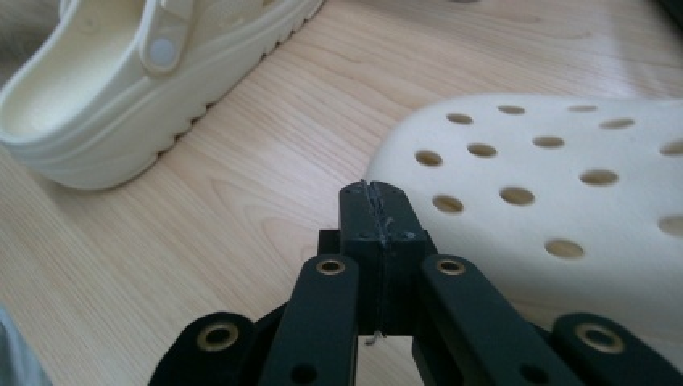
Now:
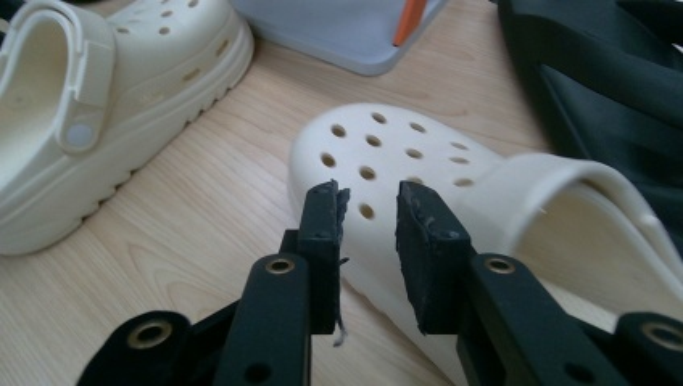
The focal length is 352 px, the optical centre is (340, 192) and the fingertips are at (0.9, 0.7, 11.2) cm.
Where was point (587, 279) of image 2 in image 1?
out of view
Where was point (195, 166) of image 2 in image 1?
[277, 99]
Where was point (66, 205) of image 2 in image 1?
[144, 135]
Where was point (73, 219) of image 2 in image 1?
[149, 153]
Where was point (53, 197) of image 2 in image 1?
[133, 124]
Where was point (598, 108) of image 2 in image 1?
out of view
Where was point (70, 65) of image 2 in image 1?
out of view
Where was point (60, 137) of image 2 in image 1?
[143, 52]
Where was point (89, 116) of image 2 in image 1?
[173, 30]
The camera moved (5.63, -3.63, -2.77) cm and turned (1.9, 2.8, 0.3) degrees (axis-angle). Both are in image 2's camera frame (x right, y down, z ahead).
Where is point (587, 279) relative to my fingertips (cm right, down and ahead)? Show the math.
Same point in image 1: out of view, so can't triangulate
Depth by eye: about 15.2 cm
Right of the camera = (x - centre x) * depth / focal length = (587 - 340) * 15.2 / 352 = 10.7 cm
Down from the camera = (y - centre y) * depth / focal length = (279 - 192) * 15.2 / 352 = 3.8 cm
Offset = (right, down, depth) - fingertips = (10.7, 3.8, 15.2) - (0.9, 0.7, 11.2) = (9.8, 3.1, 4.0) cm
Between the fingers? no
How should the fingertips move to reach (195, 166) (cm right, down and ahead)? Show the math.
Same point in image 1: (277, 99)
Lens distortion: small
Without the rotation = (277, 99) rotated by (-1.9, -2.8, -0.3) degrees = (259, 111)
Parallax in x = 259 - 195 = 64 px
Pixels from centre = 259 - 340 = -81 px
Depth = (focal length * move right - pixels from centre * move ahead) / parallax = (352 * 5.63 - (-81) * (-2.77)) / 64 = (1981.76 - 224.37) / 64 = 1757.39 / 64 = 27.5 cm
Right of the camera = (x - centre x) * depth / focal length = (195 - 340) * 27.5 / 352 = -11.3 cm
Down from the camera = (y - centre y) * depth / focal length = (166 - 192) * 27.5 / 352 = -2.0 cm
Offset = (right, down, depth) - fingertips = (-11.3, -2.0, 27.5) - (0.9, 0.7, 11.2) = (-12.2, -2.7, 16.3) cm
Between the fingers? no
